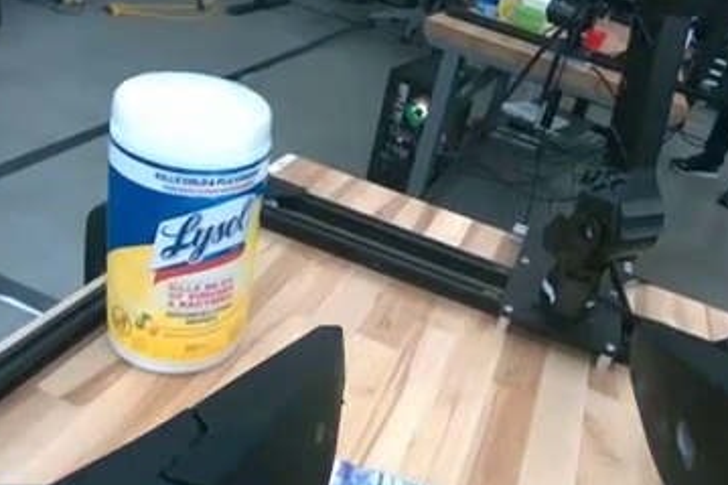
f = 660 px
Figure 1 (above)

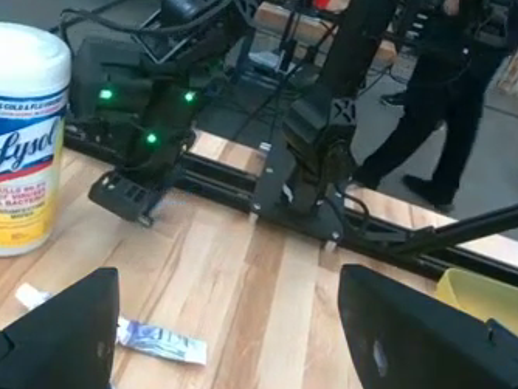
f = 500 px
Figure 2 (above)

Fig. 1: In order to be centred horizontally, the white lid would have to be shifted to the right.
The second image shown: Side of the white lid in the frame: left.
